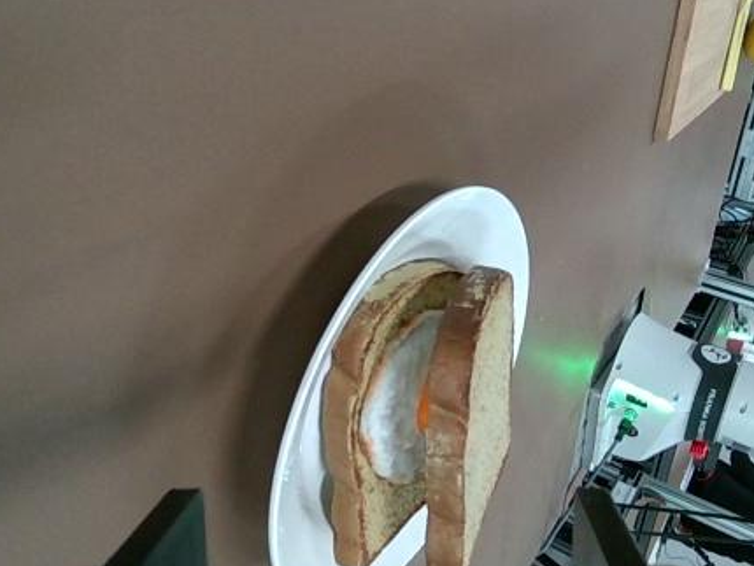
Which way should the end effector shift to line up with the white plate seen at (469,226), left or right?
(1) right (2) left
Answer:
(1)
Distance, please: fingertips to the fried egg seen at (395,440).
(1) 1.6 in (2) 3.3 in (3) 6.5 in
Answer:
(3)
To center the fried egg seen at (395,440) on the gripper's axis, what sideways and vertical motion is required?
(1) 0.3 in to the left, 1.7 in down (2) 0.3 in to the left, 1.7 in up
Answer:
(1)
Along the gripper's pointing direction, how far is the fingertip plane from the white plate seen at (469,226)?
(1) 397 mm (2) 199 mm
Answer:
(2)
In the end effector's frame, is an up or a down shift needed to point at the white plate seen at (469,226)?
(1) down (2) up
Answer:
(2)
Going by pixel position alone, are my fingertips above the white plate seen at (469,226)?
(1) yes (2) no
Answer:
(2)
